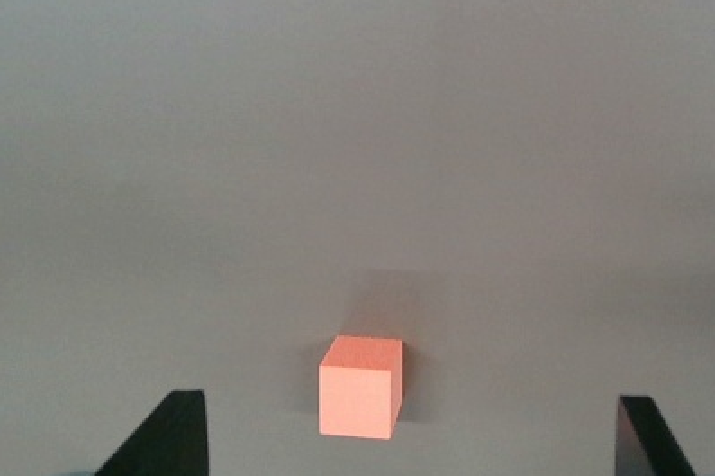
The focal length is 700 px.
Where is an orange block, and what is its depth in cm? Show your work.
Position in the image: (361, 368)
Opposite edges: (361, 338), (361, 437)
Apparent size = 437 - 338 = 99 px
True size ~ 8.3 cm
Distance from the camera = focal length * true size / apparent size = 700 * 8.3 / 99 = 58.7 cm
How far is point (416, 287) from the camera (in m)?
0.62
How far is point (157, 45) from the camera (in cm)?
58.9
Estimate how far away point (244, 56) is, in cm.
58.6
